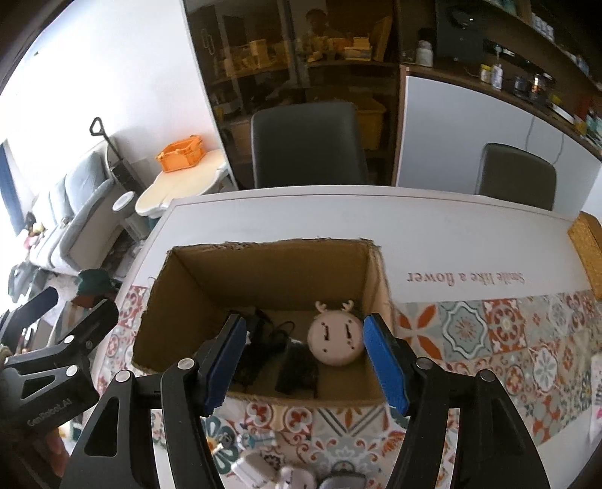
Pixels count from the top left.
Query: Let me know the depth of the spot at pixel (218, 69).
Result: Roughly 0.742 metres.
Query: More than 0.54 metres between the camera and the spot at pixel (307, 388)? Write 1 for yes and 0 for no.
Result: 0
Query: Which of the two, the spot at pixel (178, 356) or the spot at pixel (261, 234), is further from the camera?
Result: The spot at pixel (261, 234).
